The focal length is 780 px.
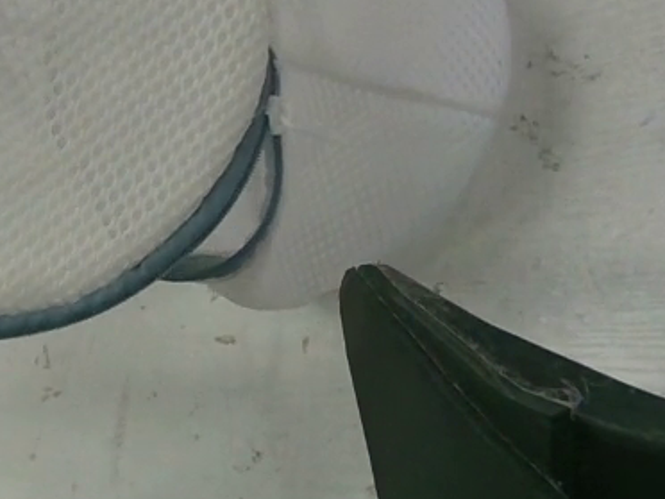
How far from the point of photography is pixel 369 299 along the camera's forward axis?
0.139 meters

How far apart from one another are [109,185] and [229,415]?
0.182 meters

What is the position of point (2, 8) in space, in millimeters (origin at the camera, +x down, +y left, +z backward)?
(-58, 79, -173)

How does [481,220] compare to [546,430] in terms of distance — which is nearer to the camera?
[546,430]

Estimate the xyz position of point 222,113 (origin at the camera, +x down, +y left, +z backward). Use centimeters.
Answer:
(-3.5, 2.8, -19.6)

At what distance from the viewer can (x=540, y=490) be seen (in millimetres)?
82

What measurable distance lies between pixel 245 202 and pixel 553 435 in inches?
5.91

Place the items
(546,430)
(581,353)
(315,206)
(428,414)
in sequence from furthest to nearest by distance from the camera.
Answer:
1. (581,353)
2. (315,206)
3. (428,414)
4. (546,430)

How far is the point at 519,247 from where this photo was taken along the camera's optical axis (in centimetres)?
31.5

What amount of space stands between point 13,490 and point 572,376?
14.73 inches

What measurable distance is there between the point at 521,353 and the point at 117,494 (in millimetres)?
307

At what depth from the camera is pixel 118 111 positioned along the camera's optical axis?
189 mm

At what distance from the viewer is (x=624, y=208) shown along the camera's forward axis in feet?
0.994

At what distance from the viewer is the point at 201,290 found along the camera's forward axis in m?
0.378

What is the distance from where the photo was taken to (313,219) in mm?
240

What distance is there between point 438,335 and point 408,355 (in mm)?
10

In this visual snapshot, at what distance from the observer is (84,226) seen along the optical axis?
193mm

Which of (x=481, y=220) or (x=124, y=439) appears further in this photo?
(x=124, y=439)

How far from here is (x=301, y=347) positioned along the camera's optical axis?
34.4cm

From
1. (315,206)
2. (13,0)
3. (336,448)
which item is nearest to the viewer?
(13,0)

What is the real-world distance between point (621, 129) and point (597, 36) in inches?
1.63

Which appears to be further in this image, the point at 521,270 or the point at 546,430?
the point at 521,270

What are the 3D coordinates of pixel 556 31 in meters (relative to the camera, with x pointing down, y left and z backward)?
(-0.089, -0.089, -0.333)
